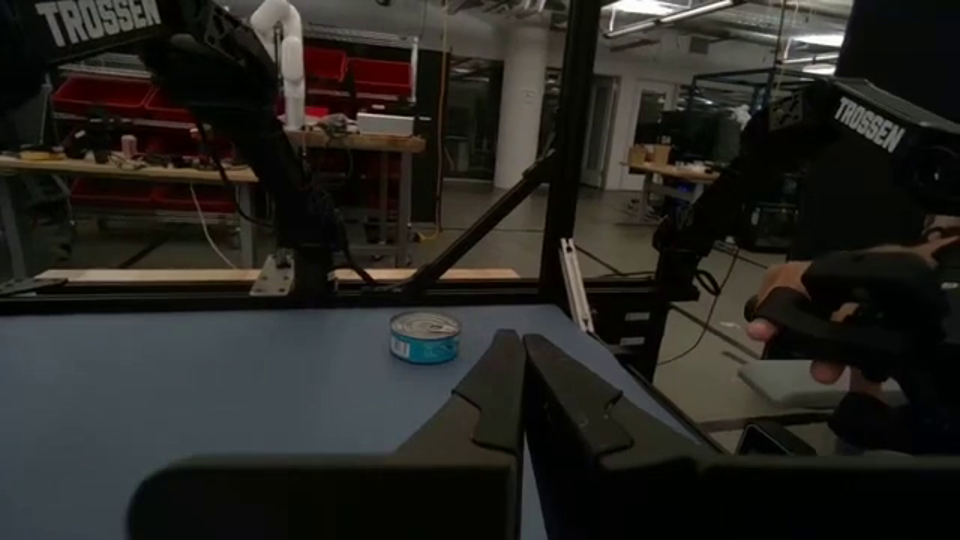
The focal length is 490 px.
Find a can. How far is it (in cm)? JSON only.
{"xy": [425, 332], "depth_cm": 56.2}
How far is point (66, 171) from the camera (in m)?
2.401
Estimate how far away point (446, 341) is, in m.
0.556
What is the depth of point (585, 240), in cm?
388.5
